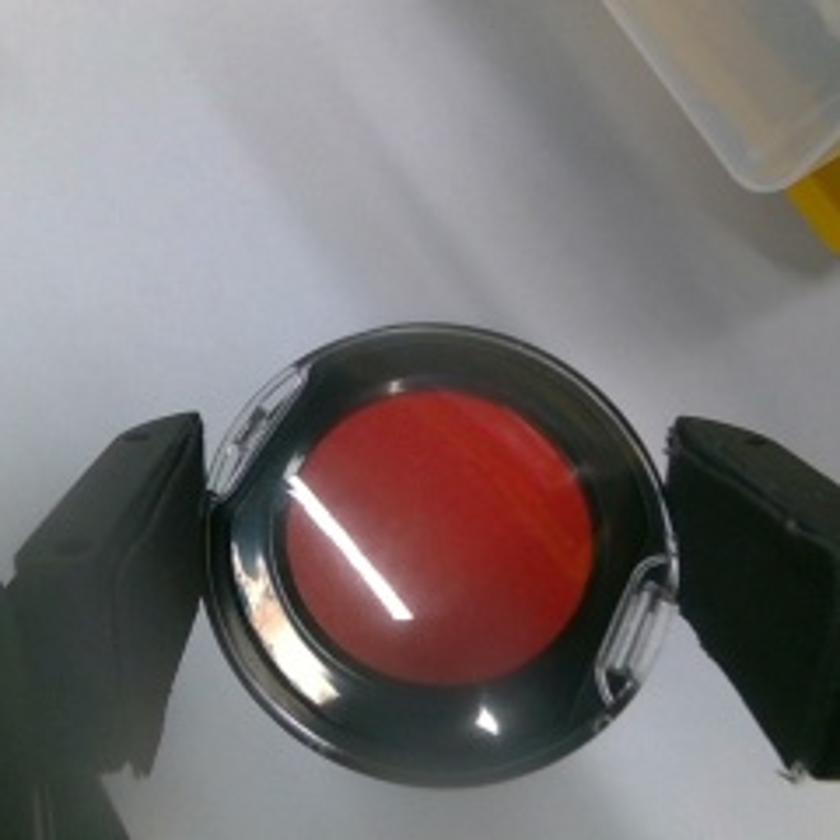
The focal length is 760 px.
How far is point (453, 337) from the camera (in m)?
0.094
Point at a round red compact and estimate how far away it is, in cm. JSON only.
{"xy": [439, 533], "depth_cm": 8.7}
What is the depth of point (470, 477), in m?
0.088
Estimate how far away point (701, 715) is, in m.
0.234
